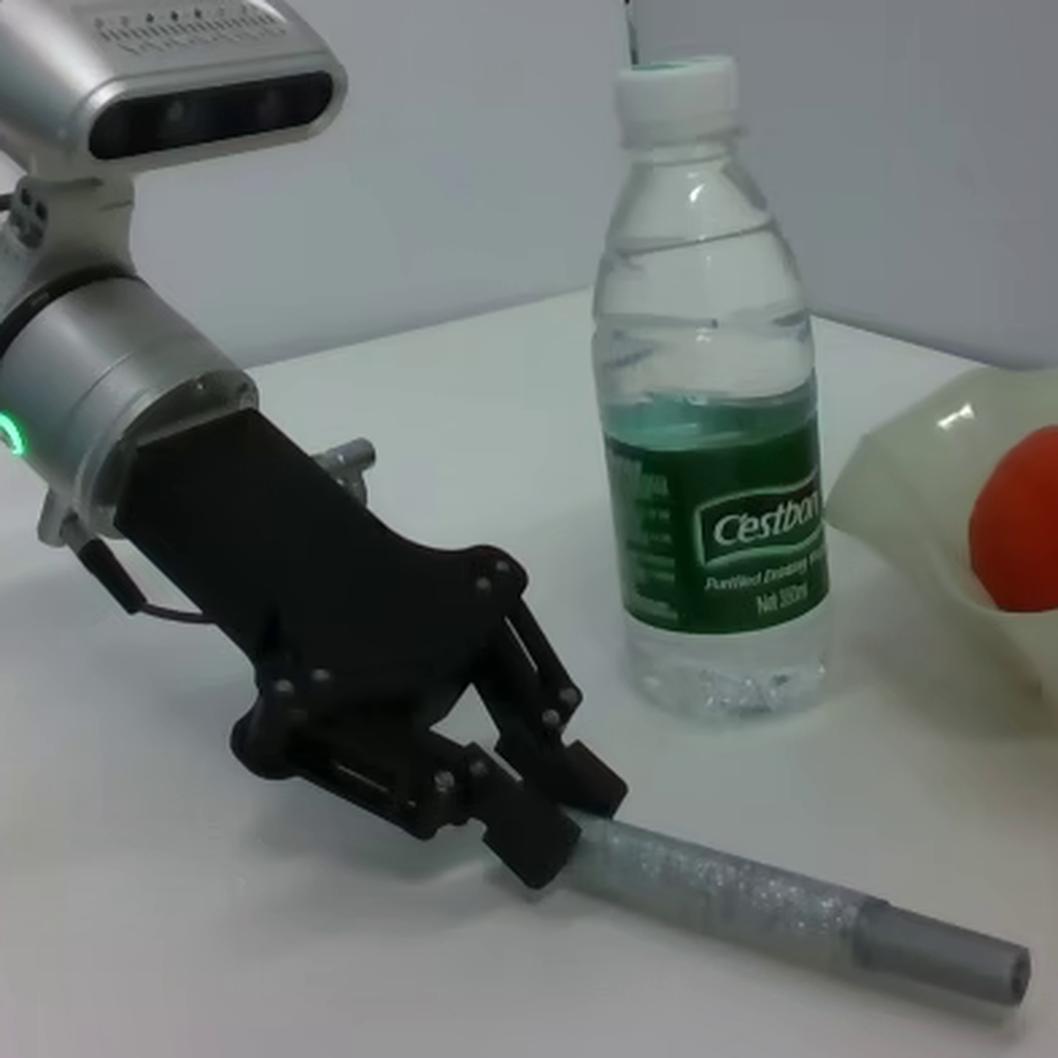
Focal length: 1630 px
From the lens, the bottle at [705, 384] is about 41.9 cm away.
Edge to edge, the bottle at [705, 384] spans 5.6 cm.
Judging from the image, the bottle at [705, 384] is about 17.5 cm long.
